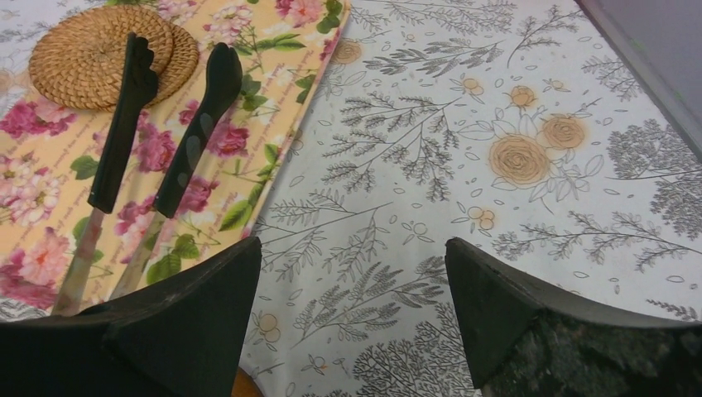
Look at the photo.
With respect to the gripper tips, the lateral displacement of the woven coaster at pixel (x=76, y=61) is 21.4 cm left.
Along the gripper's pointing direction, the woven coaster at pixel (x=76, y=61) lies ahead of the fingertips by 17.7 cm.
